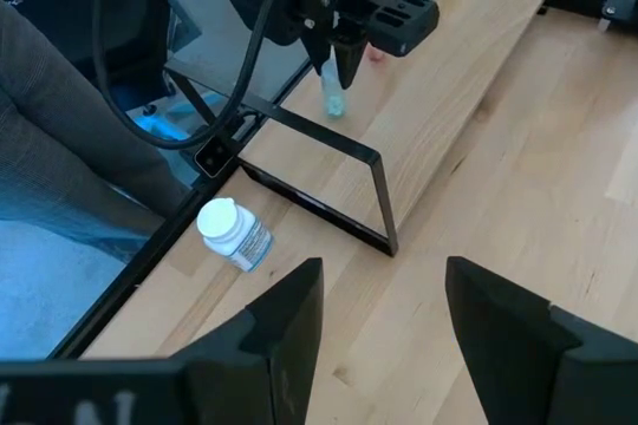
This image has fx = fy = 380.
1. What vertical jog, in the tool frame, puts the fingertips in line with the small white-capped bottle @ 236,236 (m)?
Down 0.09 m
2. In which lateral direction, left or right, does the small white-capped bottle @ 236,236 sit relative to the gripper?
Left
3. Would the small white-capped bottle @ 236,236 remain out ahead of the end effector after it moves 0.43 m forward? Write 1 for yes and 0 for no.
0
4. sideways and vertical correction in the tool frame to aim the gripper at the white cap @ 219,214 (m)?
Left 0.14 m / down 0.07 m
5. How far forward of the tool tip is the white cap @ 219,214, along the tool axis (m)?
~0.23 m
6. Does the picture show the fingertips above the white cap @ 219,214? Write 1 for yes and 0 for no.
0
